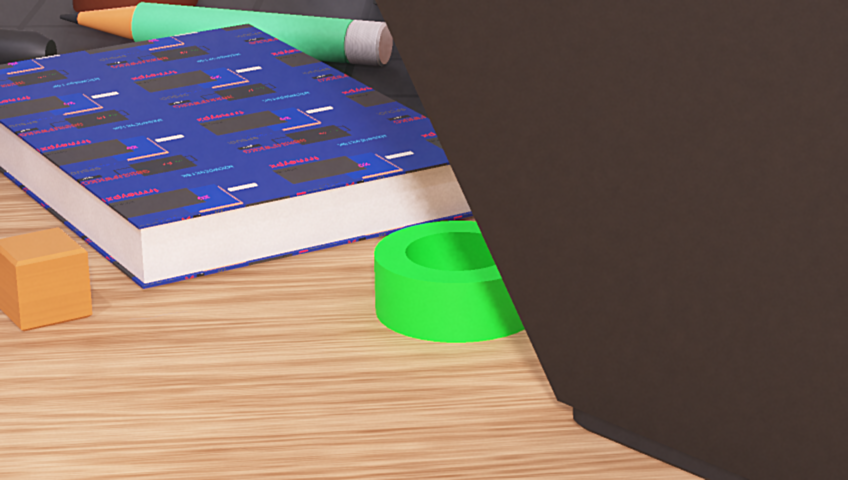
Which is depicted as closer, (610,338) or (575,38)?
(575,38)

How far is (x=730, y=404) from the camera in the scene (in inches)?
21.44

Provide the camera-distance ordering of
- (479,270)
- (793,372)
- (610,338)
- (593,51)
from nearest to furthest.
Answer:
(593,51), (793,372), (610,338), (479,270)

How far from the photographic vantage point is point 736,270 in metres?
0.499

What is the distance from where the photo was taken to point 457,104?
532 millimetres

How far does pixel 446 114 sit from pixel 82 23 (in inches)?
17.72

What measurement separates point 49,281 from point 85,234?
71 mm

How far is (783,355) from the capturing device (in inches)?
20.12

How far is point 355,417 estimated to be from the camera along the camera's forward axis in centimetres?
61.8

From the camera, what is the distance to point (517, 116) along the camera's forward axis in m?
0.517

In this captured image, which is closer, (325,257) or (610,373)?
(610,373)

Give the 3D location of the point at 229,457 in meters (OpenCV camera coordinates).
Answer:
(-0.051, 0.057, 0.597)

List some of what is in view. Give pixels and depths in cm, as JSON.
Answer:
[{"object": "block", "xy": [44, 279], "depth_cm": 67.4}]

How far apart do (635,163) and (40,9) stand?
56.4cm

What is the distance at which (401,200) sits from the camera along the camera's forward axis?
0.744 meters

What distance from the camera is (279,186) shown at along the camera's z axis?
0.727m

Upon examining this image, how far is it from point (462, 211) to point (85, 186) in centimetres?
12.6

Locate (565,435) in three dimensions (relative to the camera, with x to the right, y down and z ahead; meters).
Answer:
(0.038, 0.052, 0.606)
